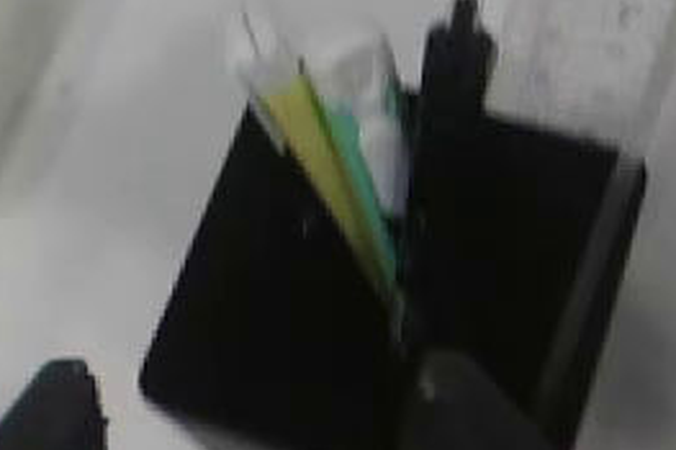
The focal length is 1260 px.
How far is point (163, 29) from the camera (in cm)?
36.6
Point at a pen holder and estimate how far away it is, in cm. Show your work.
Pixel: (281, 356)
Endpoints: (190, 245), (594, 359)
Span in pixels = √((594 - 190)² + (359 - 245)²) = 420 px
Actual span ≈ 7.4 cm
Depth = focal length · actual span / span in pixels = 1260 · 7.4 / 420 = 22.2 cm
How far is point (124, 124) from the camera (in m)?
0.356
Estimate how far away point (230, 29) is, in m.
0.363
